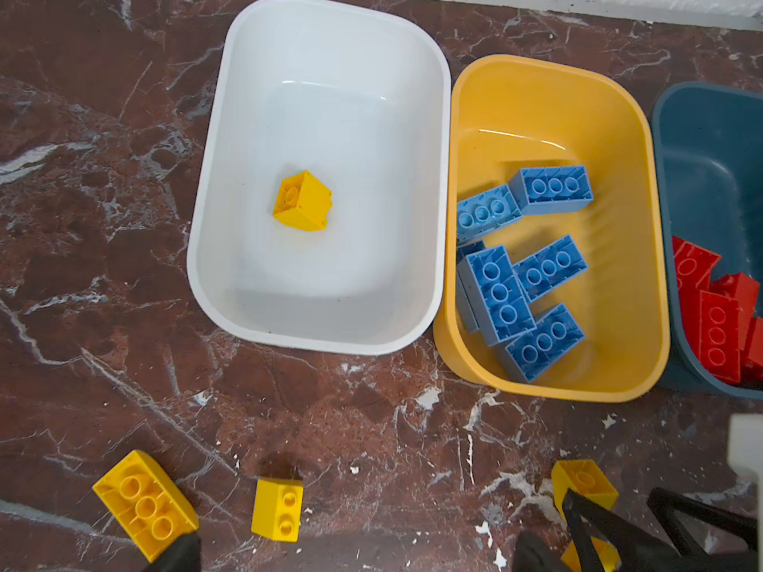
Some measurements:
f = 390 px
To line up with the gripper, the blue lego at x=493, y=289 should be shifted sideways, as seen in the image, to the left.
The side of the image the short yellow lego at x=275, y=521 must move toward to reach the blue lego at x=493, y=289 is the right.
The vertical direction in the picture that takes the short yellow lego at x=275, y=521 to the blue lego at x=493, y=289 is up.
